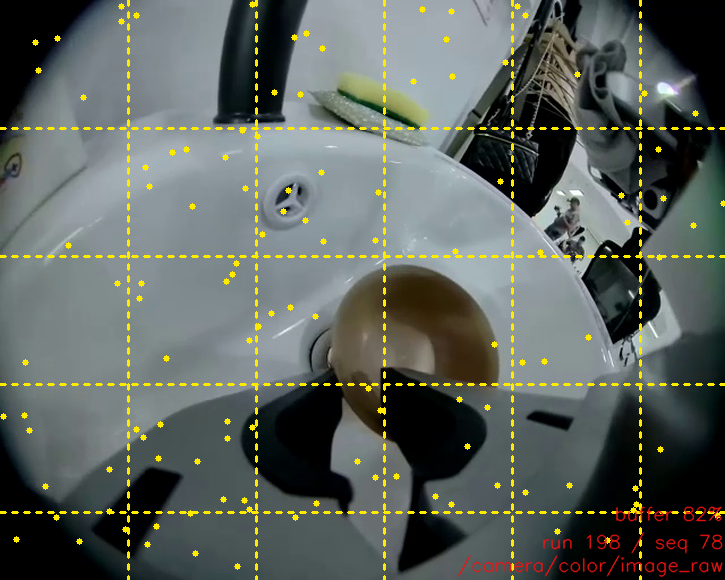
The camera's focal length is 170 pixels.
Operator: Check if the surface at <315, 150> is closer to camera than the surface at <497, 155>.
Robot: Yes.
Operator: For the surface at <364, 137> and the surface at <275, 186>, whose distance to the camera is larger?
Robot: The surface at <364, 137> is deeper.
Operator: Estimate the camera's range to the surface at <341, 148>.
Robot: Roughly 7.9cm.
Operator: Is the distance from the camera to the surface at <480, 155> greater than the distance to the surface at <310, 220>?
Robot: Yes.
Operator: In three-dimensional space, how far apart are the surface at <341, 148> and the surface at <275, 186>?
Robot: About 4.3cm, straight-line.
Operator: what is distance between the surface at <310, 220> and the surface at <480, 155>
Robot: I get 51.2cm.
